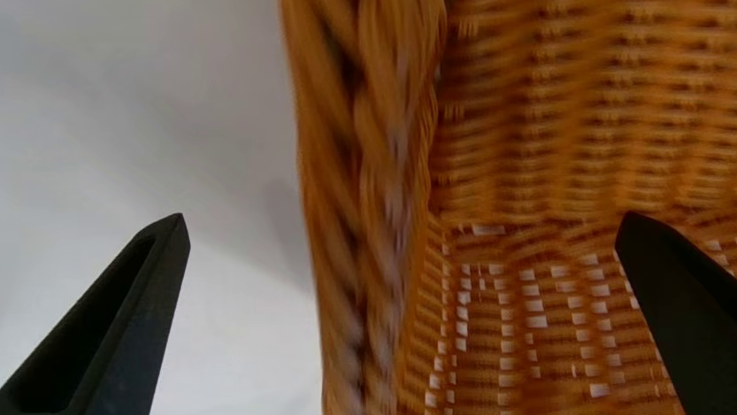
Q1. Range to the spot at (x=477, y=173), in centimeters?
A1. 18.4 centimeters.

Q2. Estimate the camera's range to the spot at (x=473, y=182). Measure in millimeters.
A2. 185 millimeters.

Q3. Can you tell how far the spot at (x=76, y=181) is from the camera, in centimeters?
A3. 17.3 centimeters.

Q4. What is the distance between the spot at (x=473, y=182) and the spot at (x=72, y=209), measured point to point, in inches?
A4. 5.0 inches.

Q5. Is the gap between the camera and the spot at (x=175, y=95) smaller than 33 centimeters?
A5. Yes.

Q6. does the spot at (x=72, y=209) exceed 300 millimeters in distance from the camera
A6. No.

